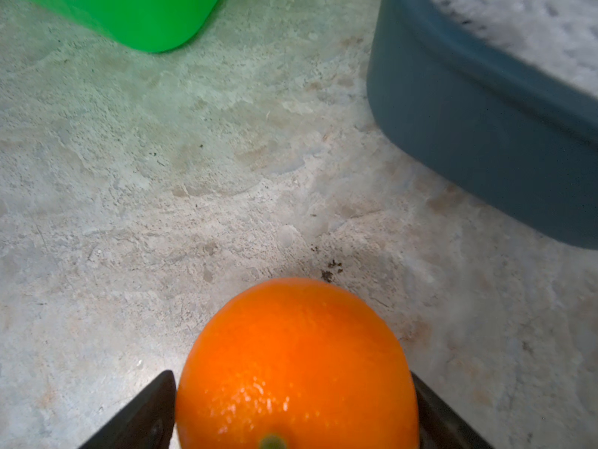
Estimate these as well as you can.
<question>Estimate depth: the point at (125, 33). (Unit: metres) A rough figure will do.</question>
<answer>0.14 m</answer>
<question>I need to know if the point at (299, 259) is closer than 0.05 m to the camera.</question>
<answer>no</answer>
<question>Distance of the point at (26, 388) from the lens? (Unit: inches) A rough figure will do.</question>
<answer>5 in</answer>
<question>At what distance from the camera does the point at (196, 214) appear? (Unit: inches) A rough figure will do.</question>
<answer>5 in</answer>
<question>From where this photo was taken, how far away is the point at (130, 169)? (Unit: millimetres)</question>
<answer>144 mm</answer>
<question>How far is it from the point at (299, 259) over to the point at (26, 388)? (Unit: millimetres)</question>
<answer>153 mm</answer>
